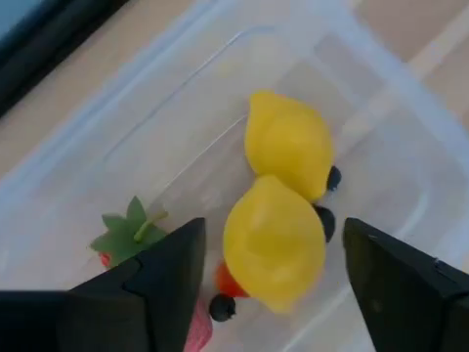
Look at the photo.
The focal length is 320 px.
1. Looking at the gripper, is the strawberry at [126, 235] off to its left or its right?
left
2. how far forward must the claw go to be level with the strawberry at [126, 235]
67 mm
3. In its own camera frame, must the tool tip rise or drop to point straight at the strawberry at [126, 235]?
down
